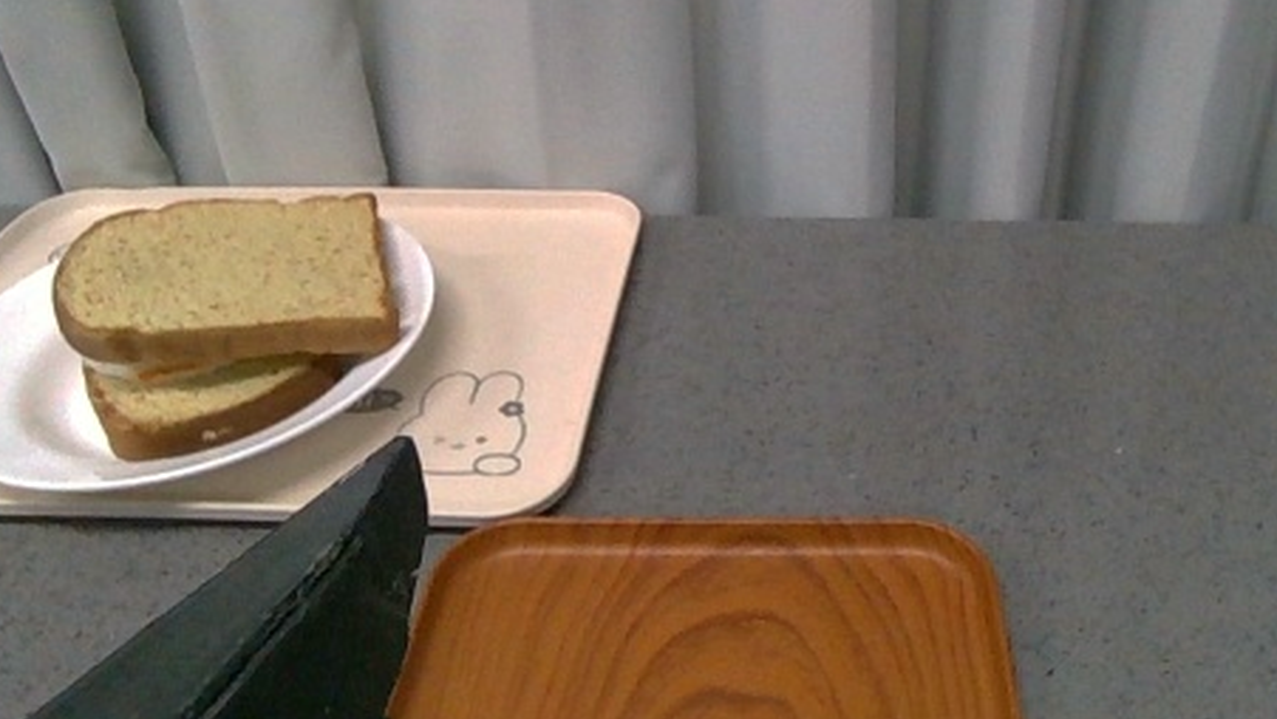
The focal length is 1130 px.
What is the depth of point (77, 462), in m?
0.500
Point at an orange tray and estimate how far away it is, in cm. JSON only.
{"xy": [675, 694], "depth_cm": 40.0}
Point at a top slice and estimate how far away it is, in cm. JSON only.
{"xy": [202, 281], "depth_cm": 49.8}
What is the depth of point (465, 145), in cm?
68.2
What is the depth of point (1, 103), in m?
0.667
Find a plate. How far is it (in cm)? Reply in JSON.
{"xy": [9, 417], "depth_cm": 52.8}
